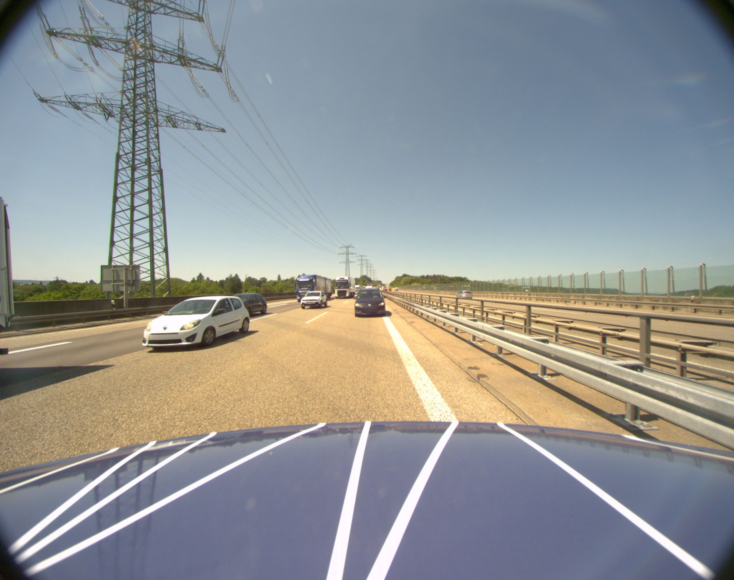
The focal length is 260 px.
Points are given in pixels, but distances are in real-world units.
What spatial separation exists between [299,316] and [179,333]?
1003 cm

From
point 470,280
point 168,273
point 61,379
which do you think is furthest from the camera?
point 470,280

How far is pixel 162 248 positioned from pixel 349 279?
1450 inches

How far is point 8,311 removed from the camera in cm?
533

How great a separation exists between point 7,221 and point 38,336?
1027 cm

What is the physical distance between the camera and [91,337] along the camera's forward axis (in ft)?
36.0

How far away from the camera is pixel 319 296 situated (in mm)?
24212

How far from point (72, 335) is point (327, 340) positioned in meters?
12.5

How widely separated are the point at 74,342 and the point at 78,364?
16.3ft

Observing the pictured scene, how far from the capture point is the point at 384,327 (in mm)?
11102

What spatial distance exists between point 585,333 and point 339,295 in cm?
4012

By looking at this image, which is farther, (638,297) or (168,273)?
(168,273)

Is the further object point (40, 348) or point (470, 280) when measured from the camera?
point (470, 280)

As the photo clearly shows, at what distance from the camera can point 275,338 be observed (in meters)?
9.41

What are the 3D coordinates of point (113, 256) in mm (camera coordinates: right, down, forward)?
(-42491, -6047, 43022)

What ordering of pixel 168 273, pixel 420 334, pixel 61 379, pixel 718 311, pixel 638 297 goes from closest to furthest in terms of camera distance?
1. pixel 61 379
2. pixel 420 334
3. pixel 718 311
4. pixel 638 297
5. pixel 168 273

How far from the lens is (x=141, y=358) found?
702 cm

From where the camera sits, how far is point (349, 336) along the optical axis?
9.19 meters

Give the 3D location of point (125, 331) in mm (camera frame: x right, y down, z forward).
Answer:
(-11632, 1849, 12322)

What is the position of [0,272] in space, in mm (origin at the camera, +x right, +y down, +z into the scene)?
(-7443, -407, 5218)

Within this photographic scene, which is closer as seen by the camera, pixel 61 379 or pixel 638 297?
pixel 61 379

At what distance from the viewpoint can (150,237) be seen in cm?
4432

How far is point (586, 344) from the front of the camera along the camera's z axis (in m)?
7.65
